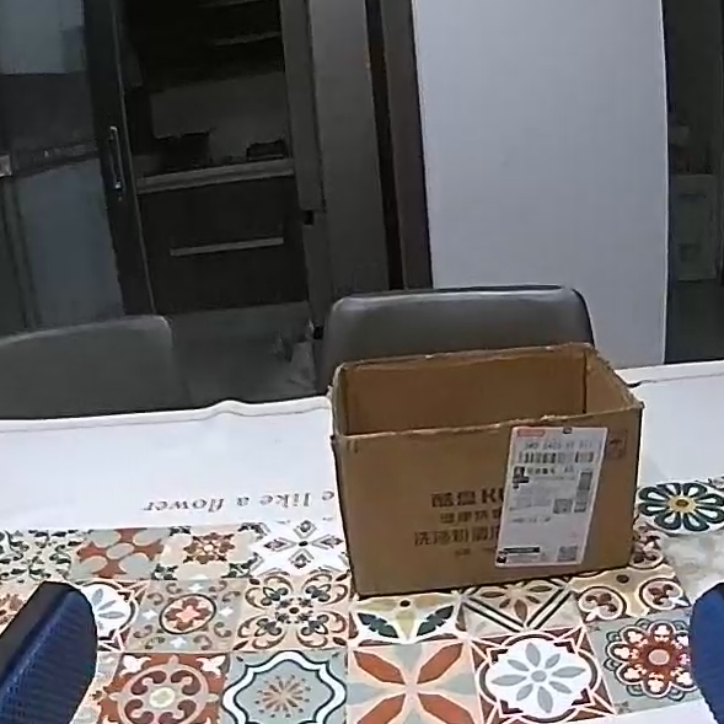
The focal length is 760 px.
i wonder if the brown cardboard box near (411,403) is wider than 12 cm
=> Yes
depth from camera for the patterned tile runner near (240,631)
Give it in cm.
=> Roughly 57.1 cm
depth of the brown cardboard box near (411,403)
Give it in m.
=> Roughly 0.686 m
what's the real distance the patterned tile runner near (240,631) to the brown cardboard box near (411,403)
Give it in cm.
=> Roughly 25.3 cm
